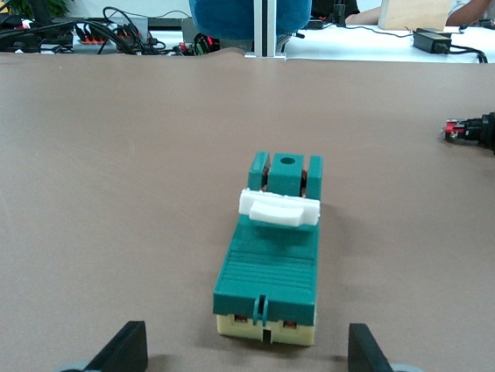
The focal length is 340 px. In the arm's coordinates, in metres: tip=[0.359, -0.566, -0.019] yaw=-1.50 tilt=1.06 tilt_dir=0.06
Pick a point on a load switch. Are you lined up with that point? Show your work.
Load switch: pixel (272, 259)
Where the gripper would land if it went straight down: (248, 342)
Gap right in the picture ≈ 0.011 m
Gap up in the picture ≈ 0.016 m
Picture right, in the arm's axes = (cos(yaw), sin(yaw)) = (cos(-1.50), sin(-1.50)) = (0.071, -0.997)
Picture up, in the arm's axes = (-sin(yaw), cos(yaw)) = (0.997, 0.071)
Move = gap right × picture right + gap up × picture up = 0.011 × (0.071, -0.997) + 0.016 × (0.997, 0.071) = (0.017, -0.010) m
Target = tip + move = (0.359, -0.566) + (0.017, -0.010) = (0.376, -0.576) m
Length of the move = √(0.017² + (-0.010)²) = 0.01972 m
Lined up (within 0.02 m)? 0.01972 < 0.02, so yes
